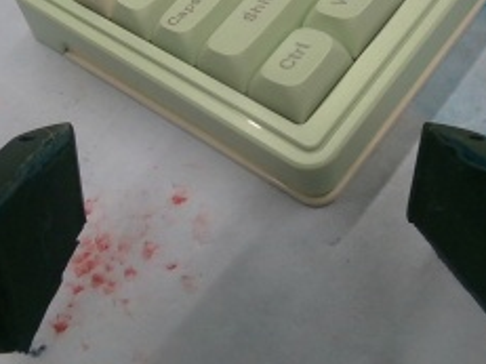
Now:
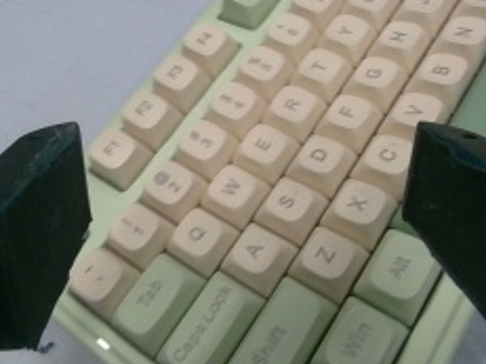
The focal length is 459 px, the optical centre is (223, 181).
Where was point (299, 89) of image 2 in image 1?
out of view
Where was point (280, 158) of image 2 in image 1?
out of view
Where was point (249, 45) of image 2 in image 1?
out of view
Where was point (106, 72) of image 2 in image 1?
out of view
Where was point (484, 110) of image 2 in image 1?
out of view
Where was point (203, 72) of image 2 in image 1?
out of view
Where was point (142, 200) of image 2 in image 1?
out of view
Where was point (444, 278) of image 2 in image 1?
out of view
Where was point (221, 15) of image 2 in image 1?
out of view
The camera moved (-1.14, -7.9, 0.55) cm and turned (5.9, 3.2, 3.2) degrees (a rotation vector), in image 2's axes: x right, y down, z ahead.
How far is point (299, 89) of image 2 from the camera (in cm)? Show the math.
Same point in image 1: out of view, so can't triangulate
Estimated depth: about 16.2 cm
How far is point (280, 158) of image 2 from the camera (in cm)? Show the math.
Same point in image 1: out of view, so can't triangulate
Estimated depth: about 15.2 cm
